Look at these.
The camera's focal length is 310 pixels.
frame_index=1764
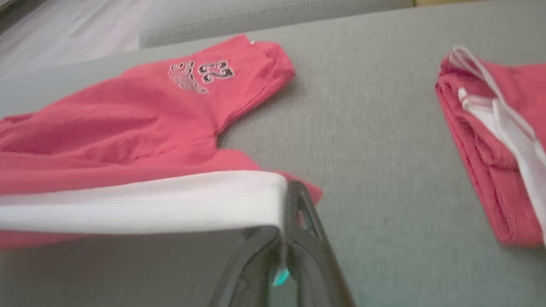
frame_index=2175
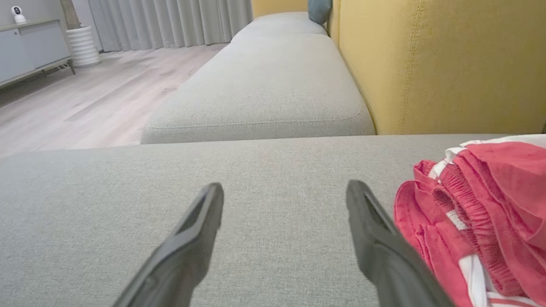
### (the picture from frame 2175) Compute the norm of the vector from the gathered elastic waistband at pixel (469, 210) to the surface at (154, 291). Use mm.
231 mm

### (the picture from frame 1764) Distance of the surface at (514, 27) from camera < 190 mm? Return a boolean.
False

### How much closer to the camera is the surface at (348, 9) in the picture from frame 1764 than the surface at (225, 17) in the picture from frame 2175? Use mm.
3141 mm

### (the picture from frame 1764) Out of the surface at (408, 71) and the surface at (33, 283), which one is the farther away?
The surface at (408, 71)

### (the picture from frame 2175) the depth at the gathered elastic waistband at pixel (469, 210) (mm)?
220 mm

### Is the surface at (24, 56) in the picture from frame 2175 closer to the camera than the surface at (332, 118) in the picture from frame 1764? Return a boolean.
False

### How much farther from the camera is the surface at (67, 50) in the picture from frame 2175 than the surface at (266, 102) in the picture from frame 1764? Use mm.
2598 mm

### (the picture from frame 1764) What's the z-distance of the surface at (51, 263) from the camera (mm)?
227 mm

